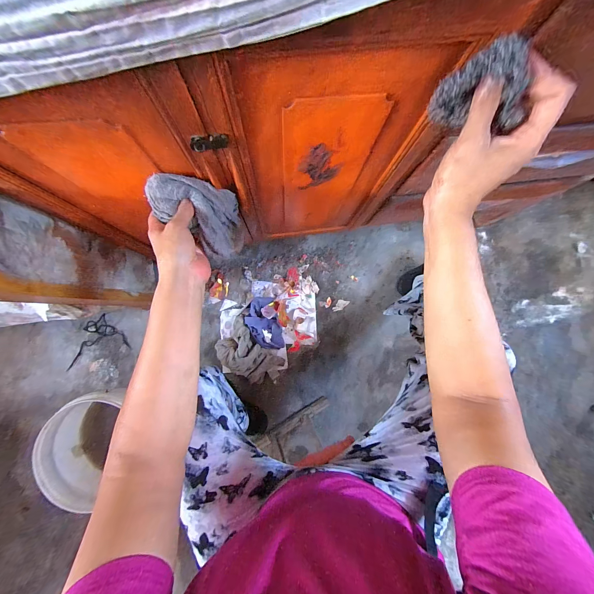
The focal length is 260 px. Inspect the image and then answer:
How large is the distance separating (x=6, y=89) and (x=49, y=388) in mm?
935

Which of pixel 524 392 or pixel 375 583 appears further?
pixel 524 392

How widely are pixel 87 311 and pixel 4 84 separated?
0.525 meters

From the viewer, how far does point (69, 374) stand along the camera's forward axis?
0.809 m

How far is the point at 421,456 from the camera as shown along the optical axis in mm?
433

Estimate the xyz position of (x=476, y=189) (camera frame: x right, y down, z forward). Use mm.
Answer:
(176, -106, 255)

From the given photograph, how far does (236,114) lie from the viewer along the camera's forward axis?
269mm

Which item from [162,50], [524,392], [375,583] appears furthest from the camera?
[524,392]

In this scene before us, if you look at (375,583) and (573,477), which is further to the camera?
(573,477)

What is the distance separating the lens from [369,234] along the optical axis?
2.994ft

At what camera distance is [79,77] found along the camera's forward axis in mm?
197

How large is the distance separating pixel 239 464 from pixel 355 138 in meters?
0.505

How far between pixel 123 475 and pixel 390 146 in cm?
52.9

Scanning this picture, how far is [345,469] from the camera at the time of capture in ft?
1.523

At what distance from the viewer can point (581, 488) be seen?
0.850 metres

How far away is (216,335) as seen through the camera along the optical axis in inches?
33.61

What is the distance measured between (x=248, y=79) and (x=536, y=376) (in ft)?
3.500

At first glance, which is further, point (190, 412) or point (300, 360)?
point (300, 360)

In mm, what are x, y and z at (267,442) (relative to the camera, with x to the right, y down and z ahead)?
(-90, 448, 803)

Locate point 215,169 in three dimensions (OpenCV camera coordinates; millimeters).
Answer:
(-109, -172, 350)

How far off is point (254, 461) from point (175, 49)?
0.518 m

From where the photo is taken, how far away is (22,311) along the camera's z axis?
1.843 feet

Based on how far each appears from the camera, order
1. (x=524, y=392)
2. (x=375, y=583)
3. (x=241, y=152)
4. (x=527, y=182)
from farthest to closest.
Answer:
(x=524, y=392), (x=527, y=182), (x=241, y=152), (x=375, y=583)
